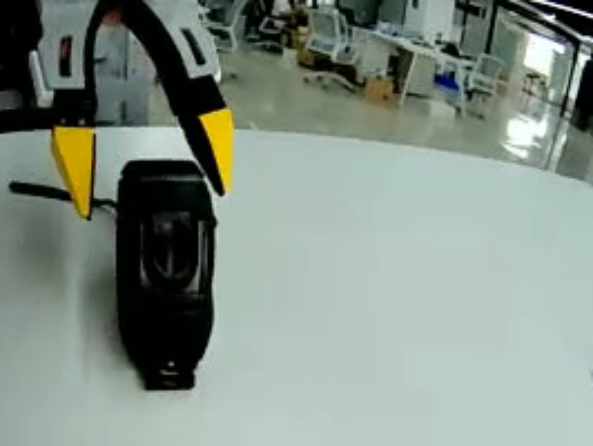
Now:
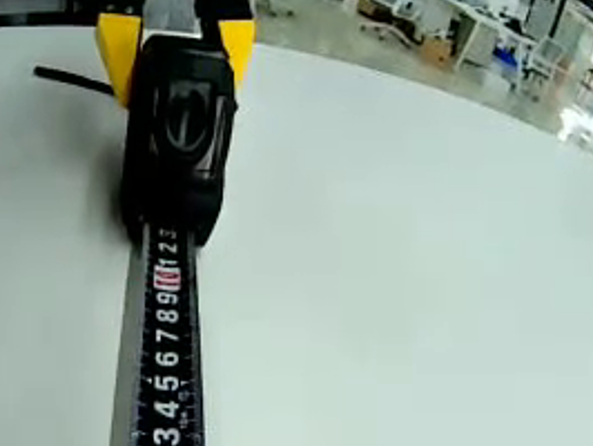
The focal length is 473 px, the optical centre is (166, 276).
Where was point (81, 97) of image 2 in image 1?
[49, 206]
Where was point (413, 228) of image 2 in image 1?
[384, 290]
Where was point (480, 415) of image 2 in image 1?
out of view
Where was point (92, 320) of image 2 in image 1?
[103, 430]
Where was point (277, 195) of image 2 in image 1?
[253, 281]
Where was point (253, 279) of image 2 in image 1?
[244, 369]
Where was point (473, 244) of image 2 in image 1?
[443, 292]
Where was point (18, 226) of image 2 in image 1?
[18, 346]
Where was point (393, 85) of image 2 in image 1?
[345, 144]
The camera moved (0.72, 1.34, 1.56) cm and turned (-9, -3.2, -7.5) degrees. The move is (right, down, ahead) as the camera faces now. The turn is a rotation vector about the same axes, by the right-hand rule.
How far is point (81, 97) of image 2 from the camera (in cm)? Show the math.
Same point in image 1: (49, 206)
Lens distortion: too large to triangulate
Depth ≈ 34.0 cm
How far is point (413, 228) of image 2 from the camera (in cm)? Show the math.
Same point in image 1: (384, 290)
Lens distortion: too large to triangulate
Depth ≈ 25.7 cm
